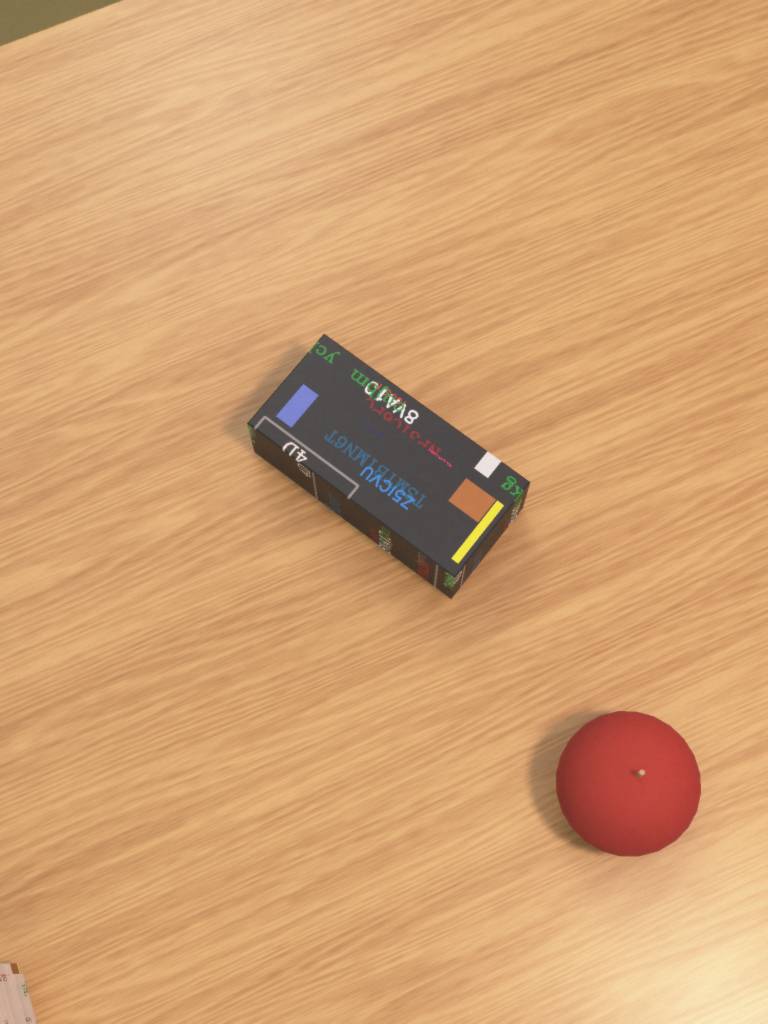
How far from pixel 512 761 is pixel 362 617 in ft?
0.360

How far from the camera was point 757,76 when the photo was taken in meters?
0.885

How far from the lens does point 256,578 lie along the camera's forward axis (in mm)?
794

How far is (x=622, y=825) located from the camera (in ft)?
2.288

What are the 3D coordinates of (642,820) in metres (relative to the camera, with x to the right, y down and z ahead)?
(0.122, 0.146, 0.696)

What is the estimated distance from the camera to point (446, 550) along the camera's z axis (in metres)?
0.749

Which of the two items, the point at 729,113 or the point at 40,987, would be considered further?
the point at 729,113

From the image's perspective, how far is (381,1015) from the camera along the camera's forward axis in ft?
2.387

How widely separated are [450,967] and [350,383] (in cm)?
30.3

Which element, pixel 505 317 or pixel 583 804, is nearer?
pixel 583 804

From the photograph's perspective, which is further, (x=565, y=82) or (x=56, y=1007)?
(x=565, y=82)

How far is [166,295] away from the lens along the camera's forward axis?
843 mm

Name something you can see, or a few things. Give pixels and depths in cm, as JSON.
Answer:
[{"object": "box", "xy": [388, 465], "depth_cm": 76.3}]

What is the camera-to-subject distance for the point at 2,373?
32.65 inches

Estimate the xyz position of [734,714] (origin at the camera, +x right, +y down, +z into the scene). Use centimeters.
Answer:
(18.4, 10.6, 77.1)

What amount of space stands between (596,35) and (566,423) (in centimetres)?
25.3

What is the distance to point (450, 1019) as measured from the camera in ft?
2.384

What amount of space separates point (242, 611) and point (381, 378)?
0.145m
